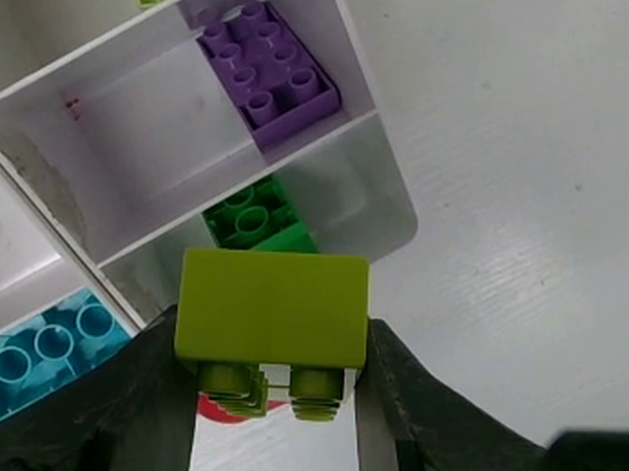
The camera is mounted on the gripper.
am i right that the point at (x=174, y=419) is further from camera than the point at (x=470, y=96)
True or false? False.
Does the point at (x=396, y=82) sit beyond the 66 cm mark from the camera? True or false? False.
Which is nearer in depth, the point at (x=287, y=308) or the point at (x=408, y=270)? point at (x=287, y=308)
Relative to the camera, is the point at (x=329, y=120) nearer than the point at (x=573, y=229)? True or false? True.
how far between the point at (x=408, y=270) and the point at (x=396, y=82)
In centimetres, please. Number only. 8.0
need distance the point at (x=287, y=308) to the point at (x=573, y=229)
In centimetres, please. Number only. 23.4
